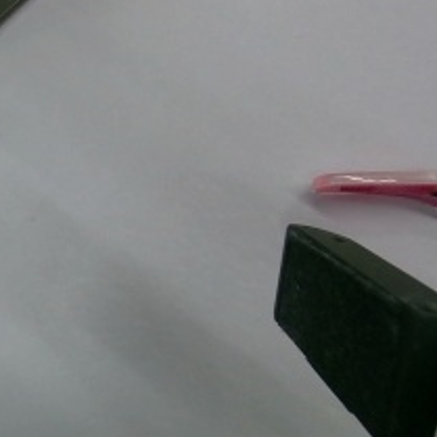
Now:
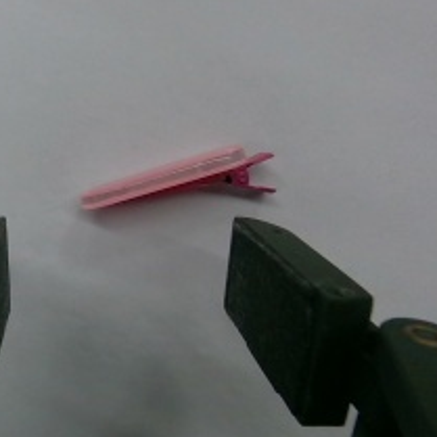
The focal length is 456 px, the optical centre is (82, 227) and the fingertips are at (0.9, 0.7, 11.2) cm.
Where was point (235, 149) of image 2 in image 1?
out of view
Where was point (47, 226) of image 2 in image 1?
[272, 199]
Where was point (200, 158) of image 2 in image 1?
[415, 172]
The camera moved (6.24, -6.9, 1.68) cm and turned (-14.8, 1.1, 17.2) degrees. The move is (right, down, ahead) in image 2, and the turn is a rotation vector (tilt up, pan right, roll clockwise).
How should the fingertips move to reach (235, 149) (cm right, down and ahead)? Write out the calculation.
In image 1: out of view, so can't triangulate
Depth ≈ 12.9 cm
Right of the camera = (x - centre x) * depth / focal length = (235 - 82) * 12.9 / 456 = 4.3 cm
Down from the camera = (y - centre y) * depth / focal length = (149 - 227) * 12.9 / 456 = -2.2 cm
From the fingertips = (right, down, depth) - fingertips = (4.3, -2.2, 12.9) - (0.9, 0.7, 11.2) = (3.4, -2.9, 1.7) cm
Between the fingers? no
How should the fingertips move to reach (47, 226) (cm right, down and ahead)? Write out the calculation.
In image 1: (272, 199)
Lens distortion: small
Corrected for the turn = (272, 199) rotated by (14.8, -1.1, -17.2) degrees = (238, 20)
Parallax in y = 20 - 226 = -206 px
Pixels from centre = 20 - 227 = -207 px
Depth = (focal length * move down - pixels from centre * move ahead) / parallax = (456 * (-6.9) - (-207) * 1.68) / (-206) = (-3146.4 - (-347.76)) / (-206) = -2798.64 / (-206) = 13.6 cm
Right of the camera = (x - centre x) * depth / focal length = (47 - 82) * 13.6 / 456 = -1.0 cm
Down from the camera = (y - centre y) * depth / focal length = (226 - 227) * 13.6 / 456 = 0.0 cm
From the fingertips = (right, down, depth) - fingertips = (-1.0, 0.0, 13.6) - (0.9, 0.7, 11.2) = (-1.9, -0.7, 2.4) cm
Between the fingers? no
